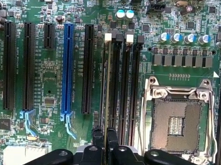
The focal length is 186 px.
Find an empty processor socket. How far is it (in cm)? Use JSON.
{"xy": [176, 125], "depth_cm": 19.3}
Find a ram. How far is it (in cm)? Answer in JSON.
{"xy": [105, 89], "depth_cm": 19.1}
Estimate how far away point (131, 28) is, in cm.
18.9
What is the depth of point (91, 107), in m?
0.20
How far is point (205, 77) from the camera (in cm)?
19.0
